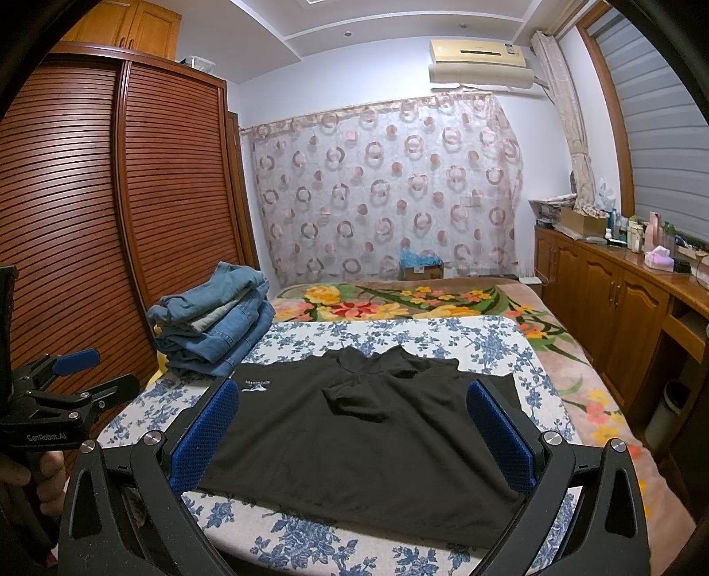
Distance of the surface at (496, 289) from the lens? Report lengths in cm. 118.0 cm or so.
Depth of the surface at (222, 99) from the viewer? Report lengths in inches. Approximately 49.0 in.
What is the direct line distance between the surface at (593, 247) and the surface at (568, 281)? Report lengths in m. approx 0.329 m
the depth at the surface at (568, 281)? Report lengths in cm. Depth: 130.6 cm.
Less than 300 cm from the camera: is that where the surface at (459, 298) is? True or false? True.
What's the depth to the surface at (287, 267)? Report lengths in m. Approximately 2.426 m.
